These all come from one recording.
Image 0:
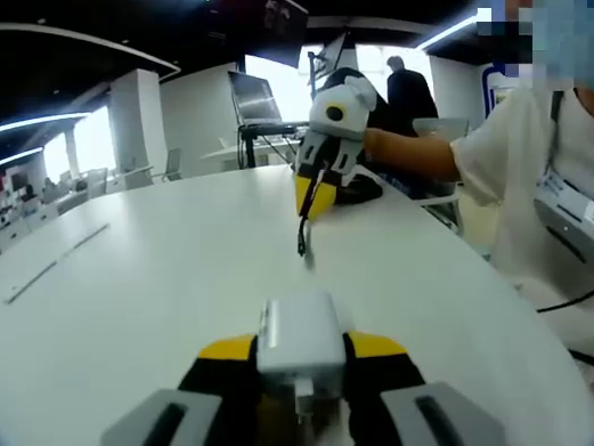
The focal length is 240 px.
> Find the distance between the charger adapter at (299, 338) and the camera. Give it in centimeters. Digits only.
8.3
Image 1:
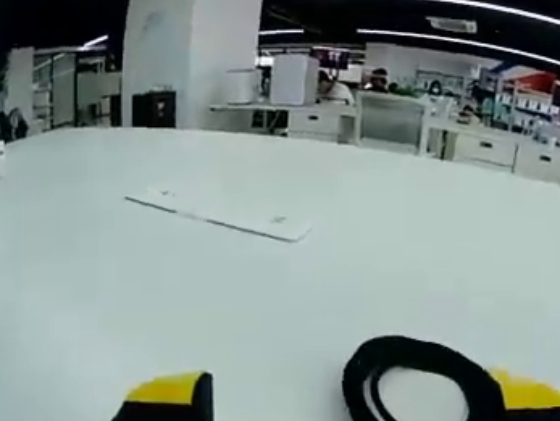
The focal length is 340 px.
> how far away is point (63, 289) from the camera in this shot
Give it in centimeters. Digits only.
26.0
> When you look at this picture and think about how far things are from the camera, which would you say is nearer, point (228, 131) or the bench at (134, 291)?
bench at (134, 291)
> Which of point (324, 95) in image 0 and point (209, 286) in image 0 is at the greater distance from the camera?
point (324, 95) in image 0
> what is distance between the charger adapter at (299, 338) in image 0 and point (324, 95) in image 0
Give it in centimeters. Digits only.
27.8
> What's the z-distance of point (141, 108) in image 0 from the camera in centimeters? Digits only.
324.0
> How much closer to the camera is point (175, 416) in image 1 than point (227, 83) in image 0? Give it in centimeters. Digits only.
406.6
